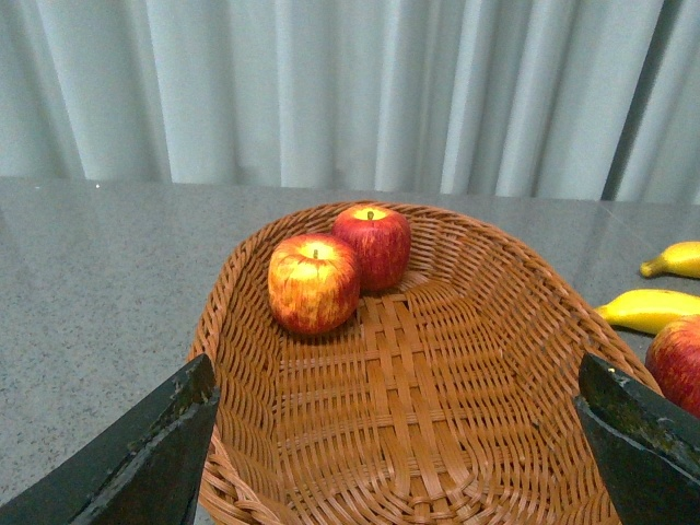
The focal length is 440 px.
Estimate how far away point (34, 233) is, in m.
0.49
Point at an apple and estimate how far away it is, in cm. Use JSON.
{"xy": [375, 230], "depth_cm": 34.1}
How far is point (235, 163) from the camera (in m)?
0.68
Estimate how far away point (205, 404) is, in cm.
9.0
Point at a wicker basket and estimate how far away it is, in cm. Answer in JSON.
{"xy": [427, 412], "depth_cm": 26.8}
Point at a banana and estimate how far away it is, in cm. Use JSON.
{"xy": [645, 311], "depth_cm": 35.3}
